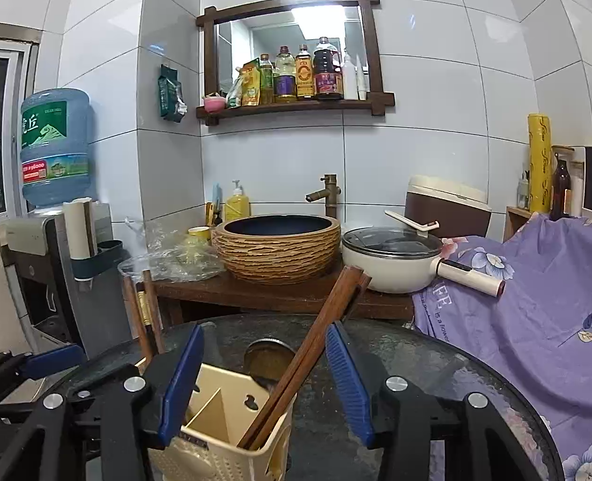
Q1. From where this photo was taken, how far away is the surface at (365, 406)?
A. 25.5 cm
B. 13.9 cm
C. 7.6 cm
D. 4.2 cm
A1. C.

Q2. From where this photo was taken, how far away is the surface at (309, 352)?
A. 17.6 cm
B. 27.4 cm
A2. A.

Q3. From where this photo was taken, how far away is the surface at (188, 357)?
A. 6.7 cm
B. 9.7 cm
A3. B.

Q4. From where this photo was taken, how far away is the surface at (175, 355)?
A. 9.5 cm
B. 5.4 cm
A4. A.

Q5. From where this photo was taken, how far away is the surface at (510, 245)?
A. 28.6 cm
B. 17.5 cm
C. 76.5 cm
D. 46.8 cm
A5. C.

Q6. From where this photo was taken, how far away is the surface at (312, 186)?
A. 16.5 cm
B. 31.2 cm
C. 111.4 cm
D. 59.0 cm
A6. C.

